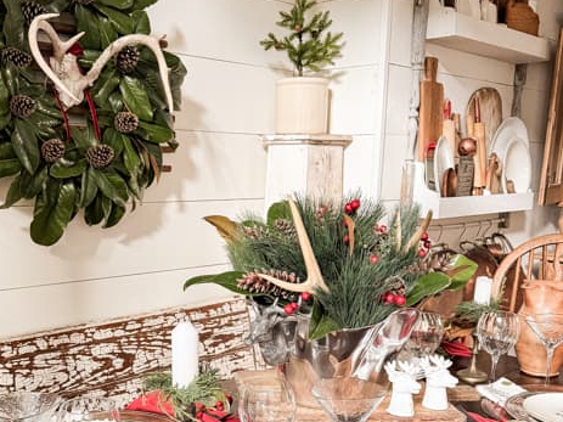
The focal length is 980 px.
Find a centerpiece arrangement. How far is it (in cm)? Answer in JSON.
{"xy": [331, 282], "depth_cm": 149.0}
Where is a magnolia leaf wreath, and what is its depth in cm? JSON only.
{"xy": [21, 93], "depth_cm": 207.7}
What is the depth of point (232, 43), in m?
2.72
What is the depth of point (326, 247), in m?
1.51
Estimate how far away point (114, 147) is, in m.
2.28
